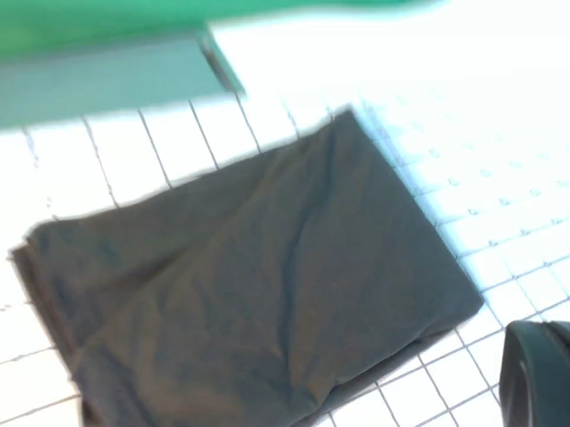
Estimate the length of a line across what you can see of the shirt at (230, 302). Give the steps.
Physical size ≈ 32.2 cm
Edges: (67, 364), (433, 227)
Size in the image = √((433 − 67)² + (364 − 227)²) = 391 px
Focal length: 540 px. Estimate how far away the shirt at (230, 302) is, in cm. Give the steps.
Depth = focal length × physical size / size in the image = 540 × 32.2 / 391 = 44.5 cm
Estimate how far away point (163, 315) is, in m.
0.387
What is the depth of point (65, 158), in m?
0.464
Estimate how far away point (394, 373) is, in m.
0.445
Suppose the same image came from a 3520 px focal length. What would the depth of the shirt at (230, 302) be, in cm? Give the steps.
Depth = focal length × physical size / size in the image = 3520 × 32.2 / 391 = 289.9 cm
